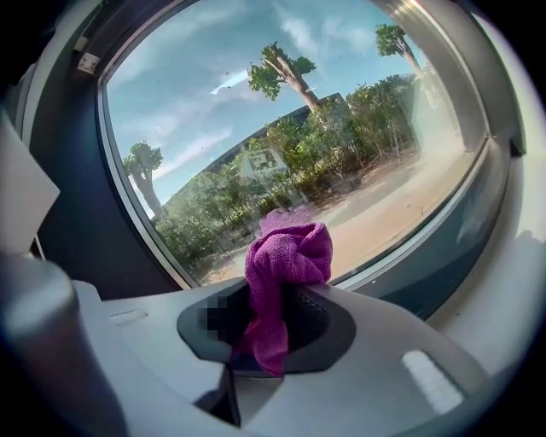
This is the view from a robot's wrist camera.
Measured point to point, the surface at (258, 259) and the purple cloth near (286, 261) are 20 mm apart.
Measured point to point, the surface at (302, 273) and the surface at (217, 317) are 62 mm apart.
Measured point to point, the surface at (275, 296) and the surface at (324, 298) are 38 mm apart.
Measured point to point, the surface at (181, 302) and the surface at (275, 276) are 62 mm apart.
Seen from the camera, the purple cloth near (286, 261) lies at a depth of 88 mm.
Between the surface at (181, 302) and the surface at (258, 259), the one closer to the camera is the surface at (181, 302).
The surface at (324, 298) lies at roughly 62 mm from the camera.
